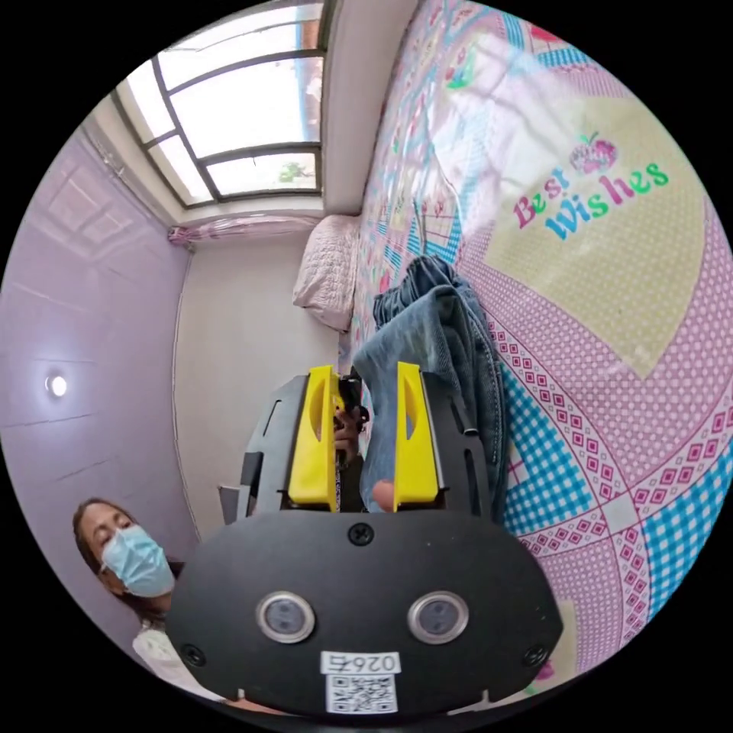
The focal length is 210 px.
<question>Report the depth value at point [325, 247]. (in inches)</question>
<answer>65.1 inches</answer>
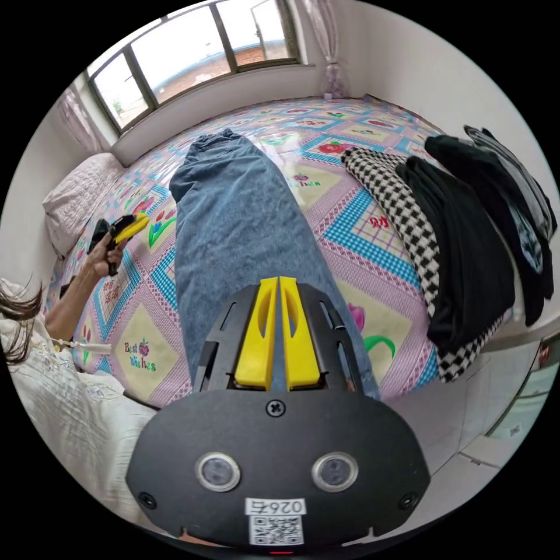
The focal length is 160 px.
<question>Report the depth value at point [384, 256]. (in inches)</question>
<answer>9.9 inches</answer>
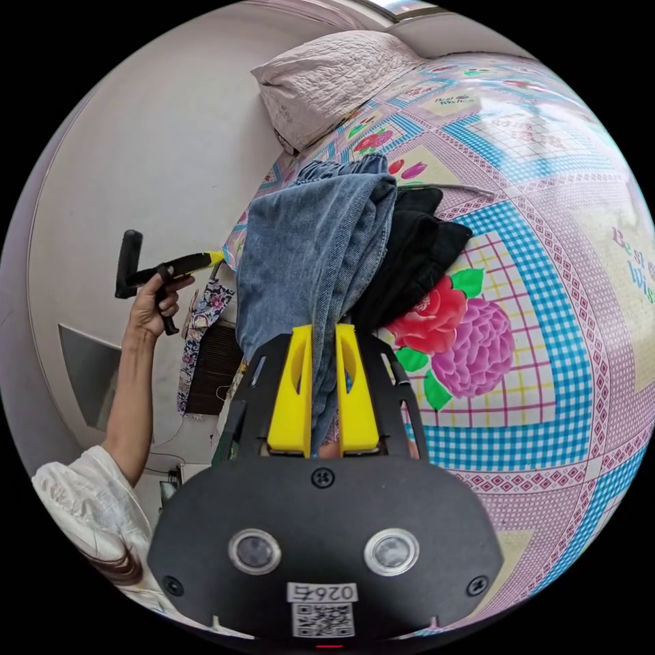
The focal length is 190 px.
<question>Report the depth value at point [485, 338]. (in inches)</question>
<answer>4.6 inches</answer>
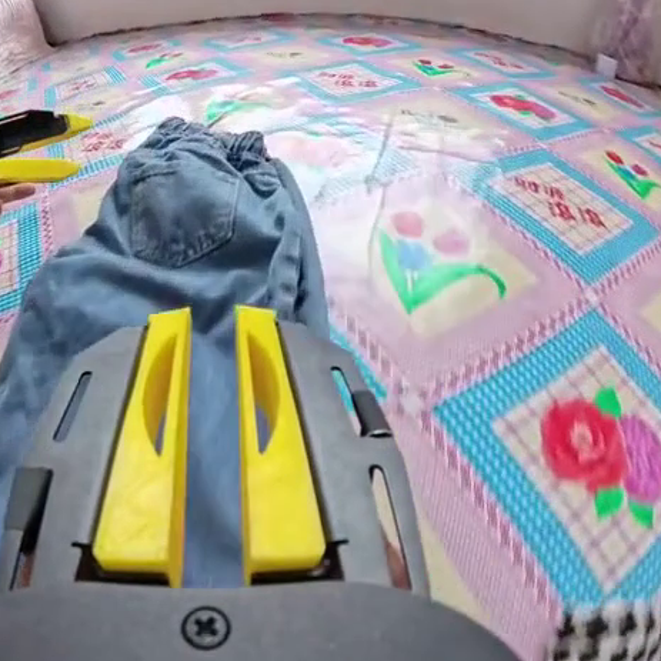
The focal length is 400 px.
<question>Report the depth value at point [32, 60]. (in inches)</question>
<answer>43.9 inches</answer>
